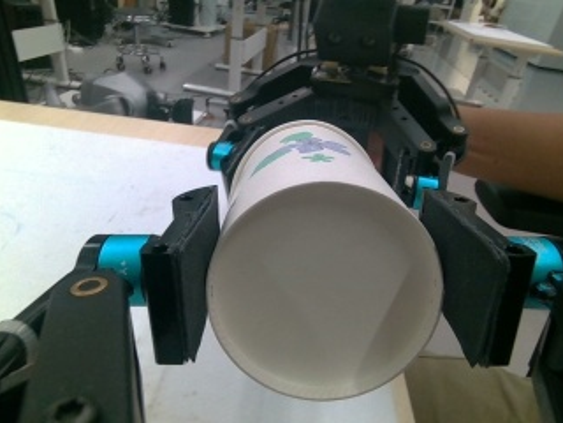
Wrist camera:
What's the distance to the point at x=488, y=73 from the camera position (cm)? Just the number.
342.4
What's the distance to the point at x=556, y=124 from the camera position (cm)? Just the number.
30.7
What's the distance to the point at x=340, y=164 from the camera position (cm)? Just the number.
9.0
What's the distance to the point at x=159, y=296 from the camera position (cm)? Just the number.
7.6
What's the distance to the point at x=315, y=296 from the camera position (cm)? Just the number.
8.4
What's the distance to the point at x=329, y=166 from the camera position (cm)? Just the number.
8.8
